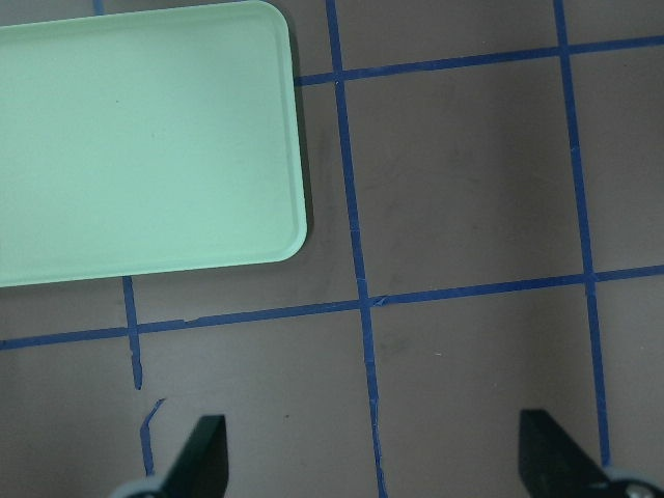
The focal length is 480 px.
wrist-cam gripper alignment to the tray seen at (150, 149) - left 8 inches / up 5 inches
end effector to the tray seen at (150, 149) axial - 14 inches
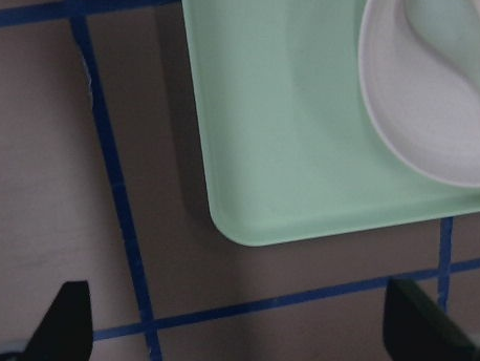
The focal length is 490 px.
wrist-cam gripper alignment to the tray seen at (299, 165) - right 2 inches / up 0 inches
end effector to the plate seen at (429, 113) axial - 8 inches
